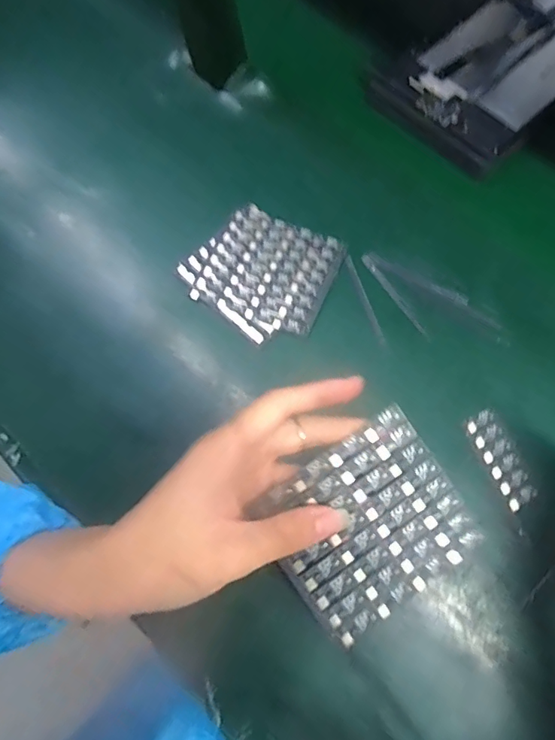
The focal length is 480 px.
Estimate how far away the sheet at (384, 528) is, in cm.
27.8
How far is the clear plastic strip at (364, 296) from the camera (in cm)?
40.5
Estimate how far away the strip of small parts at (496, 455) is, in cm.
35.4
